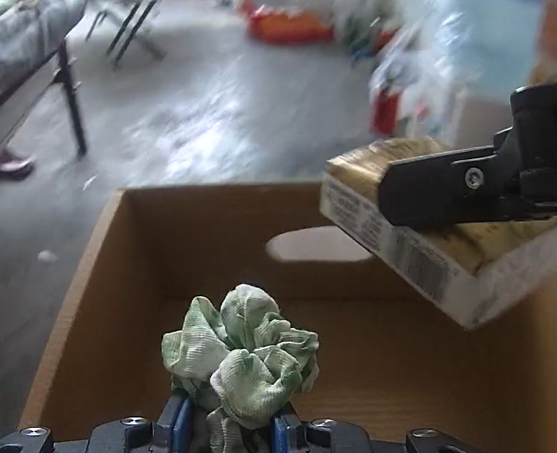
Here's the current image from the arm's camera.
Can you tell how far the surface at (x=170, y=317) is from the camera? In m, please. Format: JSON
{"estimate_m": 0.343}
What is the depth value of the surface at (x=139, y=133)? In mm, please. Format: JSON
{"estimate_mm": 1384}
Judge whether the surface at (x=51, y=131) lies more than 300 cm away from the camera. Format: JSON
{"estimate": false}
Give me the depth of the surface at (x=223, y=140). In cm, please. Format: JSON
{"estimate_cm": 134.5}
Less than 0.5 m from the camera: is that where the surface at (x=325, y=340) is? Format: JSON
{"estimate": true}
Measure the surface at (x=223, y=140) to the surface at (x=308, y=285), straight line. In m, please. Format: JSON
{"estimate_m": 1.060}
